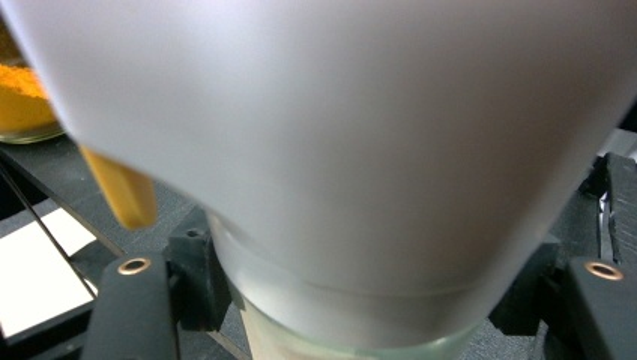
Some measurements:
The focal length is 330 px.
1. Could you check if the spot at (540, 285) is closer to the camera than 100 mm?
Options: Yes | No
Yes
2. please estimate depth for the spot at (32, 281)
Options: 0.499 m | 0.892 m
0.499 m
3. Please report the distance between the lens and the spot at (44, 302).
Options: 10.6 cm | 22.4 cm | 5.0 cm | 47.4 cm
47.4 cm
